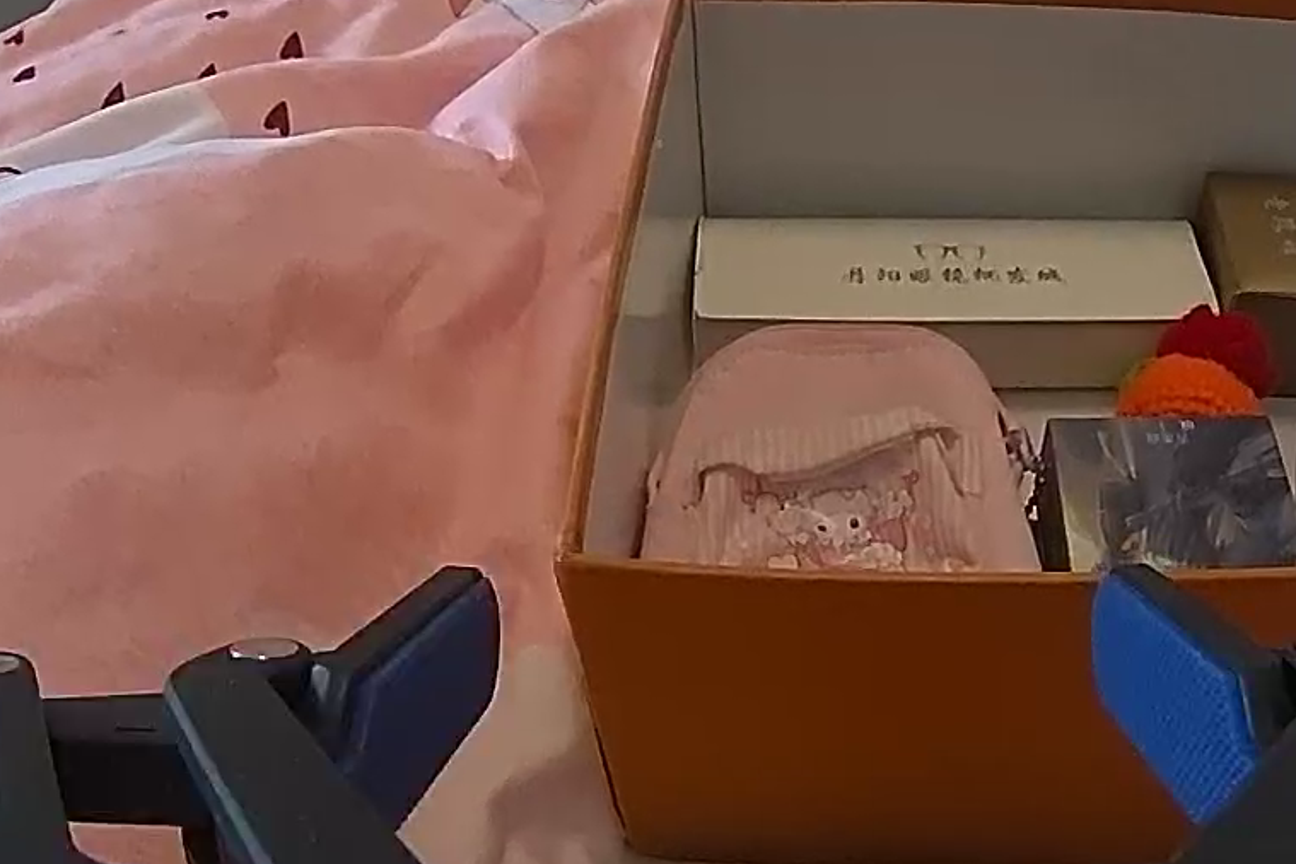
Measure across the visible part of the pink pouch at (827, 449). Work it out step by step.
Real span ≈ 7.7 cm
Edges: (661, 449), (1006, 449)
Span in pixels = 1006 - 661 = 345 px
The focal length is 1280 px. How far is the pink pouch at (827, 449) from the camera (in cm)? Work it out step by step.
Depth = focal length × real span / span in pixels = 1280 × 7.7 / 345 = 28.6 cm
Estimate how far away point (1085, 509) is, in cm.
27.2
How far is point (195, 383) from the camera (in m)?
0.26
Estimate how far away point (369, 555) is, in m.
0.27
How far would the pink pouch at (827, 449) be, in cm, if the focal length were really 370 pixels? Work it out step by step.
Depth = focal length × real span / span in pixels = 370 × 7.7 / 345 = 8.3 cm
